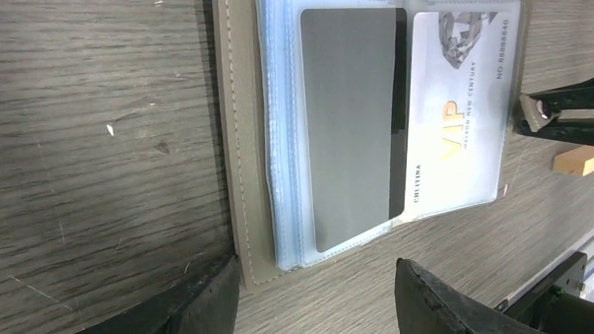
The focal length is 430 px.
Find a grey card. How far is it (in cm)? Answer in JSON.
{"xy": [347, 33], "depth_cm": 14.6}
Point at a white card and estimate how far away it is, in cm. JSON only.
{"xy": [465, 36], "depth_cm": 18.5}
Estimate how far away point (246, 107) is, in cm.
13.5
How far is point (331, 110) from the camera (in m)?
0.15
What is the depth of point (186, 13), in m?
0.12
